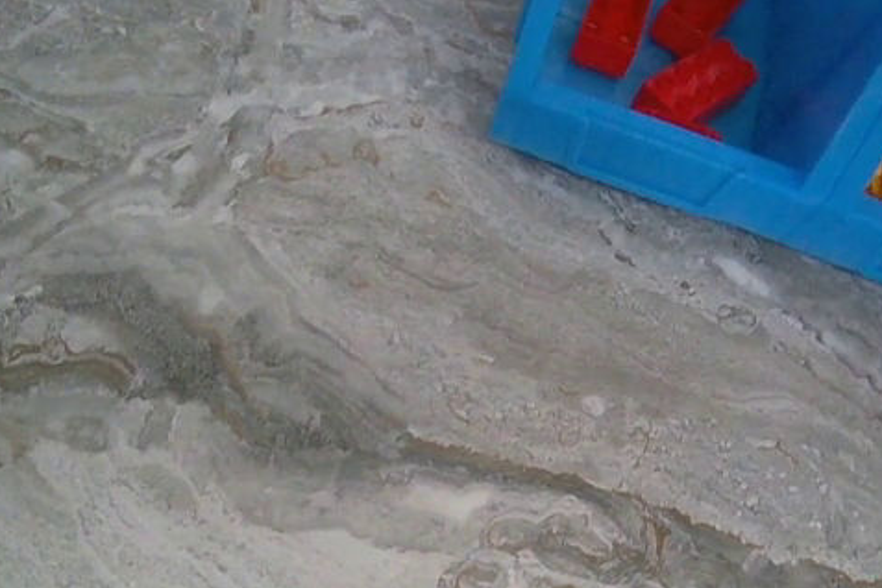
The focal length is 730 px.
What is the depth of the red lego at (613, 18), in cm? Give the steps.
Real span ≈ 3.1 cm
Opposite edges: (588, 9), (642, 29)
Apparent span = sqrt((642 - 588)^2 + (29 - 9)^2) = 58 px
Depth = focal length * real span / apparent span = 730 * 3.1 / 58 = 39.0 cm
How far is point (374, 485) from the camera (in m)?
0.301
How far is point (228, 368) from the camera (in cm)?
30.8
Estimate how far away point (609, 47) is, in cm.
38.2
